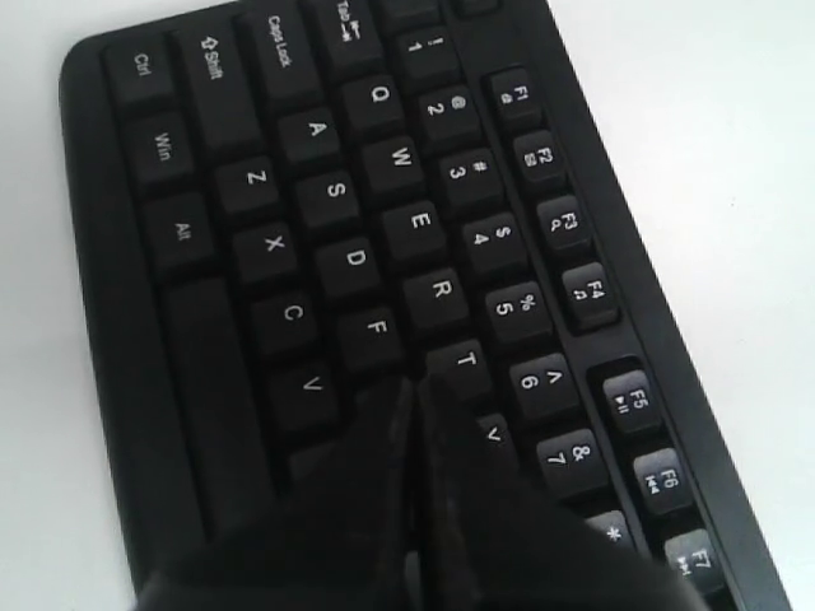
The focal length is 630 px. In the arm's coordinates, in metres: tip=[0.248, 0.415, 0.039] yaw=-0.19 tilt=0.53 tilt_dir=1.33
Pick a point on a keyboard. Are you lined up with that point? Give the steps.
Keyboard: at (333, 196)
Going straight down, the gripper lands at: (405, 443)
Gap right in the picture ≈ -0.020 m
Gap up in the picture ≈ 0.062 m
Picture right, in the arm's axes = (cos(yaw), sin(yaw)) = (cos(-0.19), sin(-0.19)) = (0.982, -0.189)
Picture up, in the arm's axes = (-sin(yaw), cos(yaw)) = (0.189, 0.982)
Move = gap right × picture right + gap up × picture up = -0.020 × (0.982, -0.189) + 0.062 × (0.189, 0.982) = (-0.008, 0.065) m
New position = tip + move = (0.248, 0.415) + (-0.008, 0.065) = (0.240, 0.480) m
Distance to move = √((-0.008)² + 0.065²) = 0.065 m
Lined up (within 0.02 m)? 0.065 ≥ 0.02, so no
